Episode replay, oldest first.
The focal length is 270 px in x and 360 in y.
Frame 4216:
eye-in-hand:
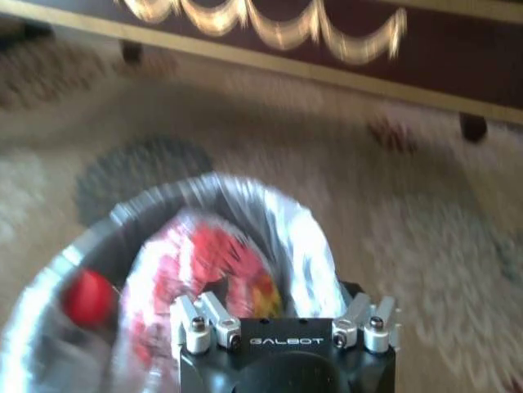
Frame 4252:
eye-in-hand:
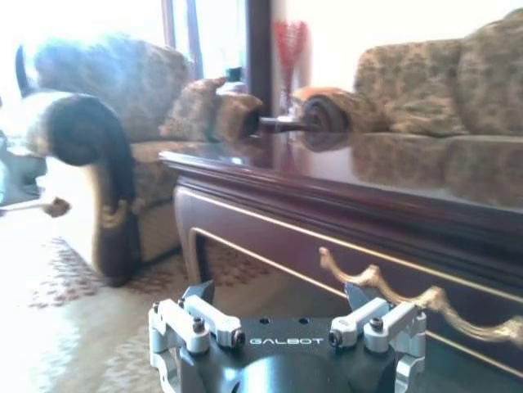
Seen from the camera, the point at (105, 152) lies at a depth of 107.2cm.
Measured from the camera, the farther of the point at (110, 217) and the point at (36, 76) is the point at (36, 76).
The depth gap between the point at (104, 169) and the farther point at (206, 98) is 54.0cm.
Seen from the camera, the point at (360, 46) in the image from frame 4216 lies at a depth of 39.4cm.
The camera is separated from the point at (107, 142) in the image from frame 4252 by 107.2cm.
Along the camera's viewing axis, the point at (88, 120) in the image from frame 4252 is 102.4cm out.
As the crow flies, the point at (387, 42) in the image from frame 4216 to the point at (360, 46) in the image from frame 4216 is 3.8cm.
